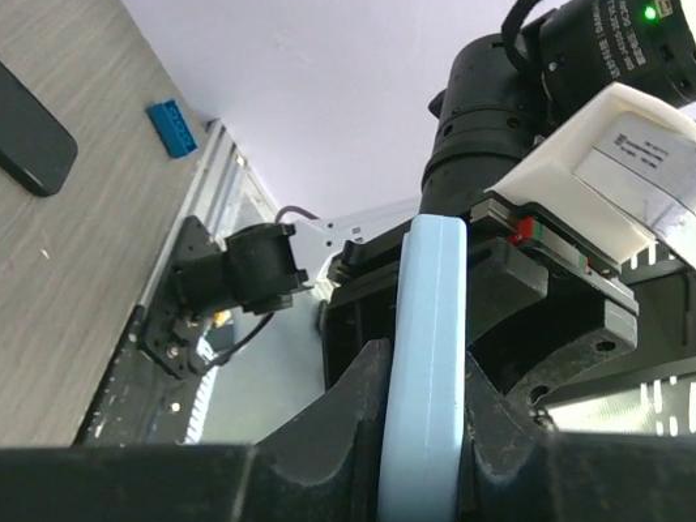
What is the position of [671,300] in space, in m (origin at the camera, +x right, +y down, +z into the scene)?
(2.850, 0.348, 4.615)

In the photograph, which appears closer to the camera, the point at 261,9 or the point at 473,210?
the point at 473,210

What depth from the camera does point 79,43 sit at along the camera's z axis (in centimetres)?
60.7

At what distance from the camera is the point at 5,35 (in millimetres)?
520

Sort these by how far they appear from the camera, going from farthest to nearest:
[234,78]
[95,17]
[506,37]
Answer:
[234,78], [95,17], [506,37]

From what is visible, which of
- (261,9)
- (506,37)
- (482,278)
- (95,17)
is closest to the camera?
(482,278)

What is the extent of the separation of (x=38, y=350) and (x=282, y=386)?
0.390 m

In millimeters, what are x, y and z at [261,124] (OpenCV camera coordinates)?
(-122, -199, 856)

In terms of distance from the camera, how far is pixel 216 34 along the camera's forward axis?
76.8 cm

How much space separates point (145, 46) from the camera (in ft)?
2.379

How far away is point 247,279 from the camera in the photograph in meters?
0.584

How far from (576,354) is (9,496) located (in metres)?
0.185

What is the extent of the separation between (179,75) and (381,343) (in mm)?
759

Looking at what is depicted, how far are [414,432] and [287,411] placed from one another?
74.4 centimetres

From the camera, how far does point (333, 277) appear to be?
0.235 m

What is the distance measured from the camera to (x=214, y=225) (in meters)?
0.754

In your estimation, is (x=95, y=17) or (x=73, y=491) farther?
(x=95, y=17)

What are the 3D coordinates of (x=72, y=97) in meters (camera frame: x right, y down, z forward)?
(-0.258, -0.155, 0.575)

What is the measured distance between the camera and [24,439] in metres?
0.421

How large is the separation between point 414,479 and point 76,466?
53mm

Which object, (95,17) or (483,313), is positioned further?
(95,17)

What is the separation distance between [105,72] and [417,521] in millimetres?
661

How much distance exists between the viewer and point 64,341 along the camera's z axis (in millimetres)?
479
